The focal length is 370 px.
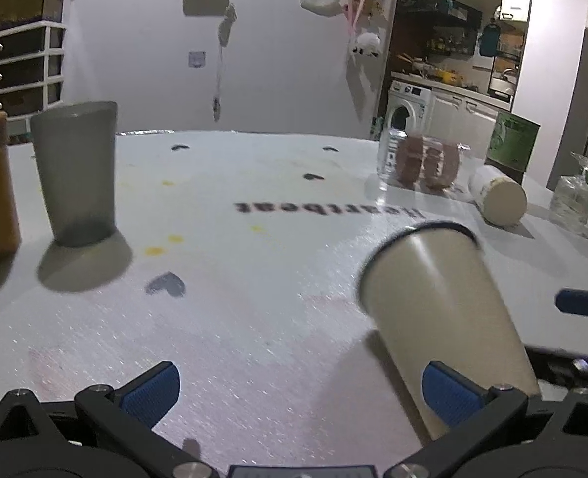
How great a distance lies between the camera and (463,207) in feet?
1.544

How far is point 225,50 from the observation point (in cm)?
110.8

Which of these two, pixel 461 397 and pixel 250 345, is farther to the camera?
pixel 250 345

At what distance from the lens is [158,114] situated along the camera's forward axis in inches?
45.68

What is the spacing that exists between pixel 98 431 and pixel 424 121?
9.857 ft

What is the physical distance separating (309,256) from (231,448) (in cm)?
18.1

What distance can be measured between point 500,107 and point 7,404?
7.958 ft

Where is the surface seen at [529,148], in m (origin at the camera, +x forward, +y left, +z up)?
(0.476, -0.362, 0.150)

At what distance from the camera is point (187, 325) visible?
0.701ft

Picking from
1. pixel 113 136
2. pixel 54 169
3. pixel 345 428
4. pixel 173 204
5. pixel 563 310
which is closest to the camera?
pixel 345 428

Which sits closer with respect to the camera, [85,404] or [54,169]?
[85,404]

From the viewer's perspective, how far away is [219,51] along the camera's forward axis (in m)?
1.106

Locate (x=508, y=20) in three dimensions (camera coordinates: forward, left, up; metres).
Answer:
(1.730, -1.314, 1.421)

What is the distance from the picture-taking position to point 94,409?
0.072 m

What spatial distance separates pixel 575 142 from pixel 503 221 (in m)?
1.698

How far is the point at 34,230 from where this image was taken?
0.291 meters

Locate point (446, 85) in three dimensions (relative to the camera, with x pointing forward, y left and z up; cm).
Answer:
(241.9, -111.6, 117.3)

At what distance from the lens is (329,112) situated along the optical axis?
1293 millimetres

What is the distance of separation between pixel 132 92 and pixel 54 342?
114.9 centimetres

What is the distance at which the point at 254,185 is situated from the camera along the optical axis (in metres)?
0.434

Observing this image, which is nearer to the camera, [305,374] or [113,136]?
[305,374]

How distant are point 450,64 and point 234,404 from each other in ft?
11.777

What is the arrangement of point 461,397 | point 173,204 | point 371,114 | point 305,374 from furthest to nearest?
point 371,114 > point 173,204 > point 305,374 > point 461,397
